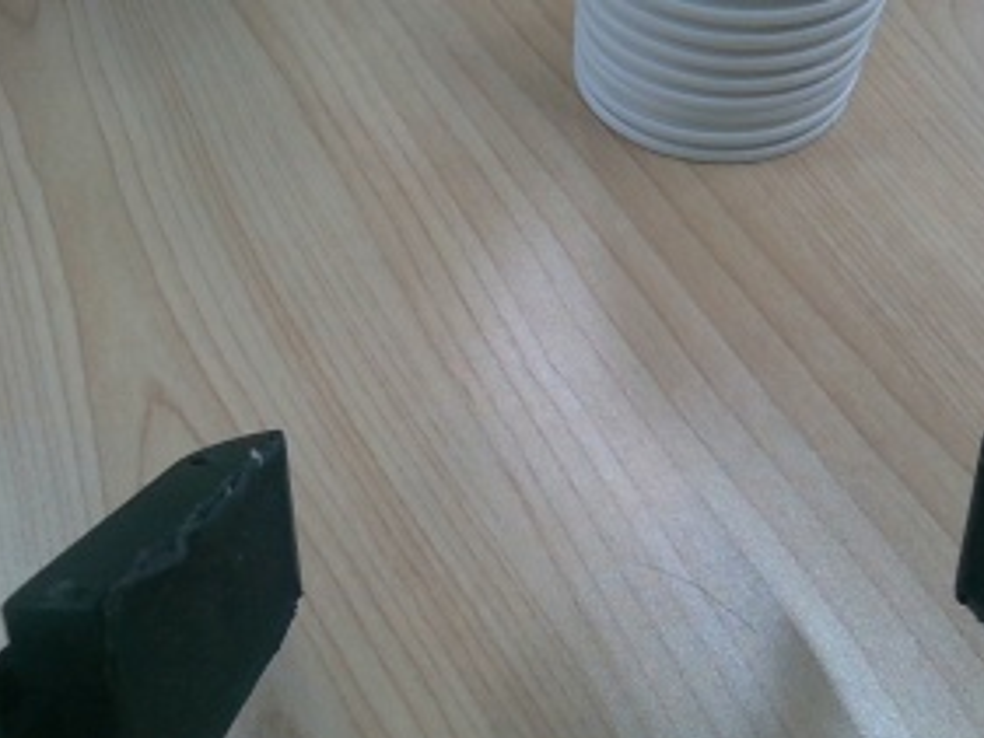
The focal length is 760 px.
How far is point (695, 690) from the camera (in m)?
0.129
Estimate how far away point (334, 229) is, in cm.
17.9
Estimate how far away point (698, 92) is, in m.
0.171
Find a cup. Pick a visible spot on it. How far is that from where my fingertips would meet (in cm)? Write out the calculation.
Where the fingertips would meet: pixel (619, 463), depth ≈ 11.2 cm
Cup: pixel (716, 78), depth ≈ 16.6 cm
Forward = object depth - fingertip depth = 16.6 - 11.2 = 5.4 cm
Right of the fingertips ≈ 2.6 cm
Down from the fingertips ≈ -8.1 cm
Total distance = √(forward² + right² + down²) = √(5.4² + 2.6² + (-8.1)²) = 10.1 cm
